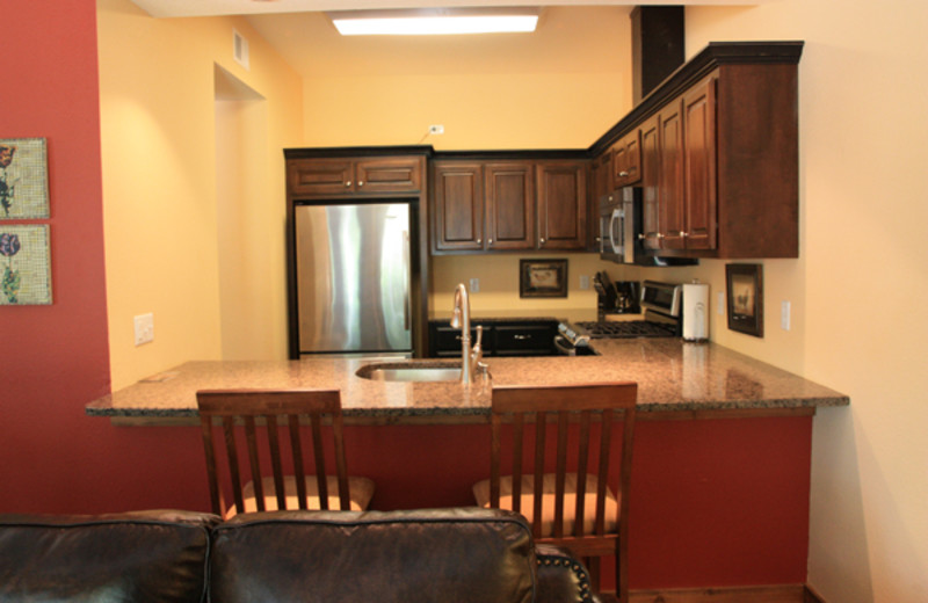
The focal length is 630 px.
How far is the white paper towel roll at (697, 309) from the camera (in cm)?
330.7
